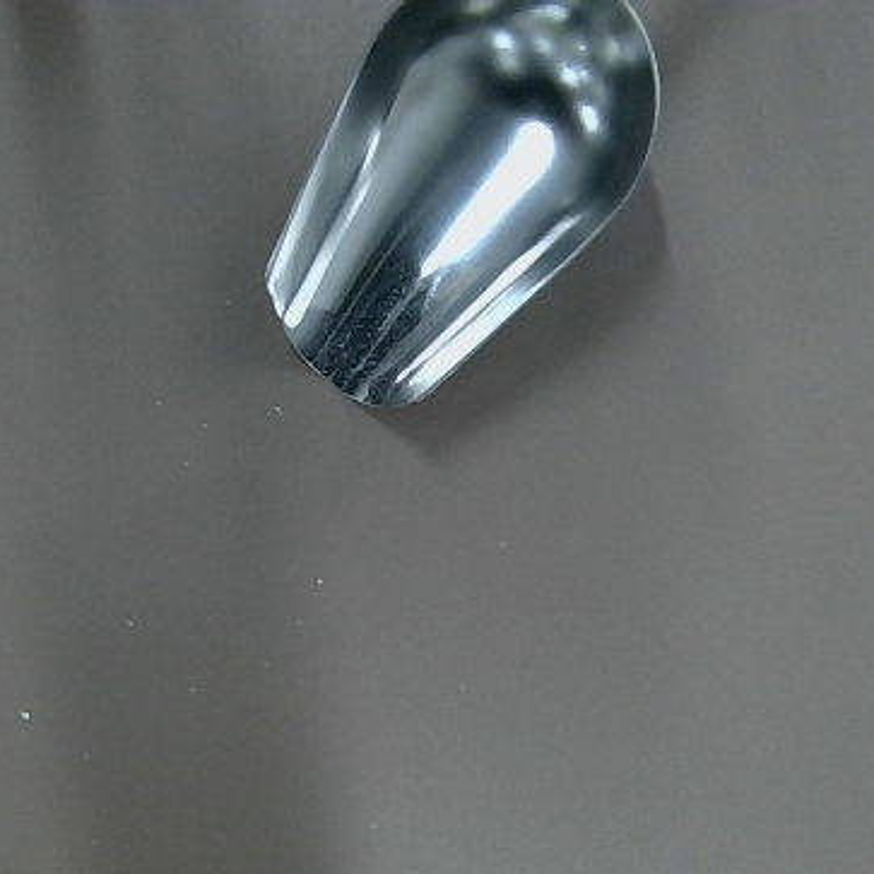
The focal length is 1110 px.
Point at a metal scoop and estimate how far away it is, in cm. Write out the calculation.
Pixel: (487, 145)
Opposite edges: (336, 118), (579, 248)
Size in the image = √((579 − 336)² + (248 − 118)²) = 276 px
True size ≈ 9.1 cm
Depth = focal length × true size ÷ size in the image = 1110 × 9.1 ÷ 276 = 36.6 cm
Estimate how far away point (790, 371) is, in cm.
38.0
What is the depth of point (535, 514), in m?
0.389
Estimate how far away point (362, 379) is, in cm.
38.8
